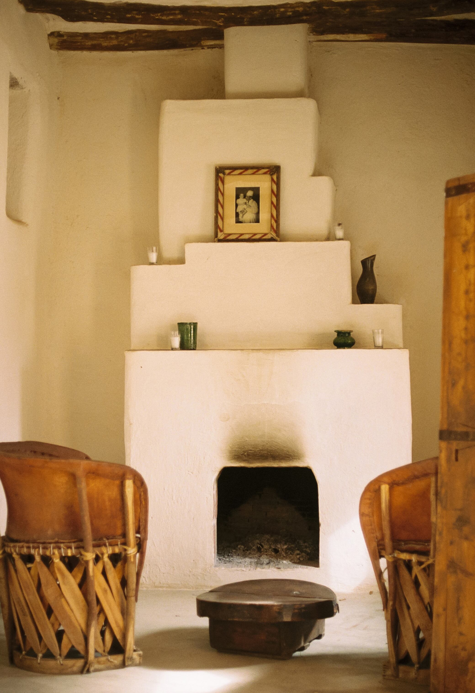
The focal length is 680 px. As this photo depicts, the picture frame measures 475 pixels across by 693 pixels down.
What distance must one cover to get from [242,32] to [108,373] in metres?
2.40

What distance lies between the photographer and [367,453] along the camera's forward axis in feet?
12.8

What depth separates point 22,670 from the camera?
100 inches

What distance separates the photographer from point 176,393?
4008 millimetres

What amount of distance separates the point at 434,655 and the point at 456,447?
26.9 inches

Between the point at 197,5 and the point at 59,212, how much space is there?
5.36 feet

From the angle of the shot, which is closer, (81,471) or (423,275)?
(81,471)

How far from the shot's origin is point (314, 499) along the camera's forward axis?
14.6 ft

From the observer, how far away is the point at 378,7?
428 cm

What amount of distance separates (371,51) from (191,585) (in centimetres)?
368

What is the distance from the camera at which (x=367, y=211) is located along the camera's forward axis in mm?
4617

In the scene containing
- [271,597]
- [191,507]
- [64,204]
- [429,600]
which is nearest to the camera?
[429,600]

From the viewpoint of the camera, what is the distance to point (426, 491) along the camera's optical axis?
7.82 ft

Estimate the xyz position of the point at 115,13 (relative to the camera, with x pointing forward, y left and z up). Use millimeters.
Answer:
(4434, 789, 2161)

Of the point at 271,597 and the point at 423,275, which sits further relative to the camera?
the point at 423,275

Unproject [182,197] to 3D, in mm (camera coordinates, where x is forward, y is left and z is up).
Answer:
(4270, 344, 930)

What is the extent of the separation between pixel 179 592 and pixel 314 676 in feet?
4.86

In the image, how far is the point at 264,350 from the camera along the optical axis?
13.0 ft

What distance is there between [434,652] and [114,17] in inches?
162

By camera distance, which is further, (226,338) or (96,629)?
(226,338)

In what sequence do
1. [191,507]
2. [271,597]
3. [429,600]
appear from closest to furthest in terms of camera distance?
[429,600] → [271,597] → [191,507]

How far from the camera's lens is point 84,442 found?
4.65 meters

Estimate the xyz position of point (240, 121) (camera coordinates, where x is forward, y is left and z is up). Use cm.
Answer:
(425, -2, 140)
